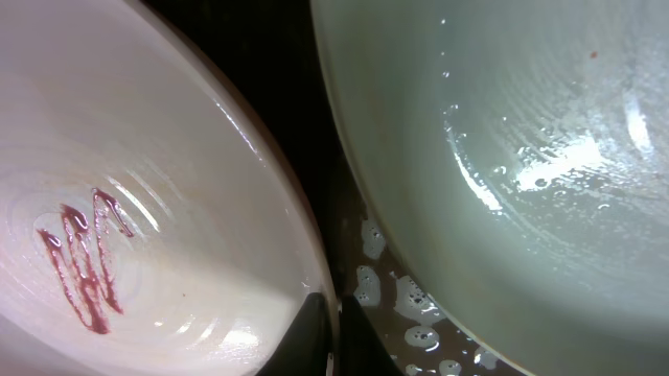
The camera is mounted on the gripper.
Please compare pixel column 513, row 80 and pixel column 462, row 286 and say which is nearer to the camera. Answer in a sentence. Answer: The nearer to the camera, of pixel column 513, row 80 and pixel column 462, row 286, is pixel column 513, row 80.
